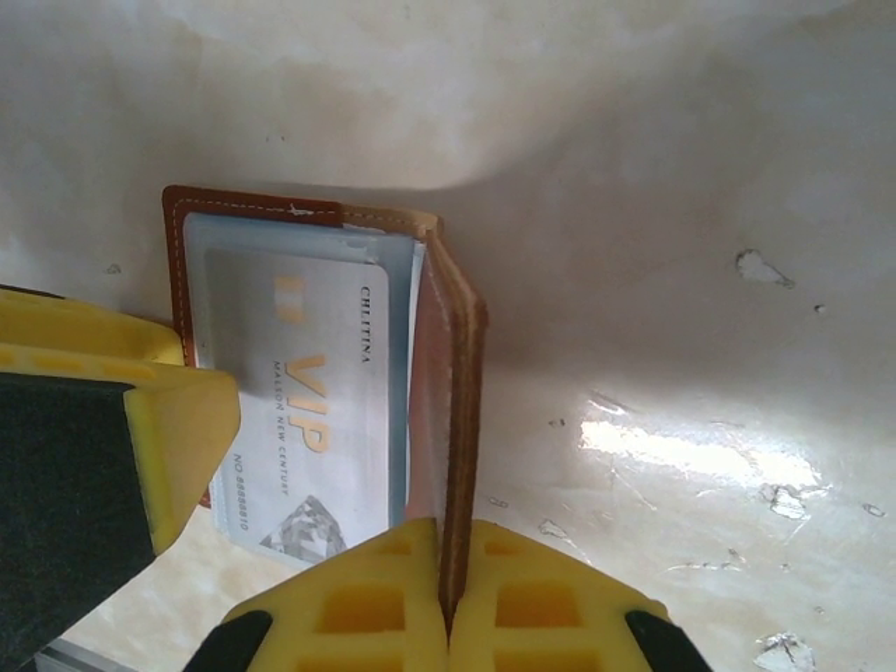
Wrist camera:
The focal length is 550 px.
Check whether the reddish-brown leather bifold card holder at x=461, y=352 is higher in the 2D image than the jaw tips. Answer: Yes.
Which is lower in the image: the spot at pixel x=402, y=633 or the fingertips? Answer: In the image, the spot at pixel x=402, y=633 appears lower than the fingertips.
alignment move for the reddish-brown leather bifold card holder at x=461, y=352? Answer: Approximately 0.001 m right and 0.045 m up.
